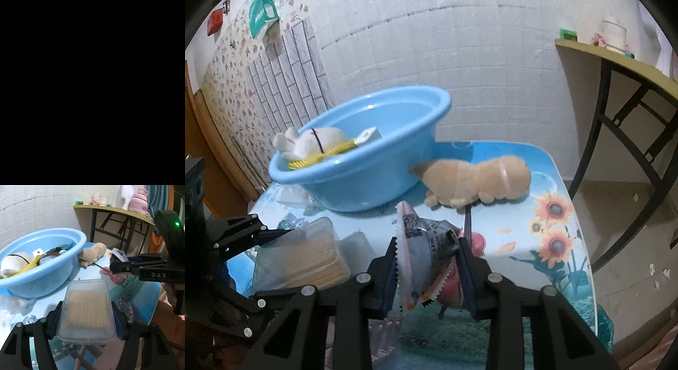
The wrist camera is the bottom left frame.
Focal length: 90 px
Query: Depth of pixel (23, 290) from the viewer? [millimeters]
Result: 107 mm
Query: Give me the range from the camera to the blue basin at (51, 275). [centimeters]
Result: 12.6 cm
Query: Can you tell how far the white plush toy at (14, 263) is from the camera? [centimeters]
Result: 10.2 cm
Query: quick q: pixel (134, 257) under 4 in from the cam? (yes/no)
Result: no
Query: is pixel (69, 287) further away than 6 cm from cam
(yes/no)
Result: yes
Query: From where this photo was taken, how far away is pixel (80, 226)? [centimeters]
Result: 76.9 cm
